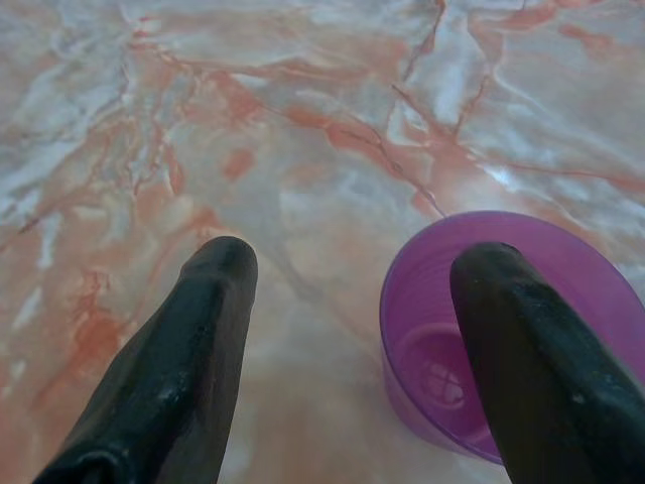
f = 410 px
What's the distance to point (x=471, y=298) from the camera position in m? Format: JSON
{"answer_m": 0.092}
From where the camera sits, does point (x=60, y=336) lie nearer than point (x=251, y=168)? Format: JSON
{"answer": true}
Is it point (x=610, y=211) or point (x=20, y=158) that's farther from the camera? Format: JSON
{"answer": "point (x=20, y=158)"}
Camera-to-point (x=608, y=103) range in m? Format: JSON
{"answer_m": 0.269}
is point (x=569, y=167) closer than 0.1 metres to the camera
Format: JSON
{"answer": false}
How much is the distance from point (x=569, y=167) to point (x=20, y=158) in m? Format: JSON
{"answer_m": 0.343}
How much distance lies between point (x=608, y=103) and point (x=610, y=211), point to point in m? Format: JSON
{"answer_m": 0.092}
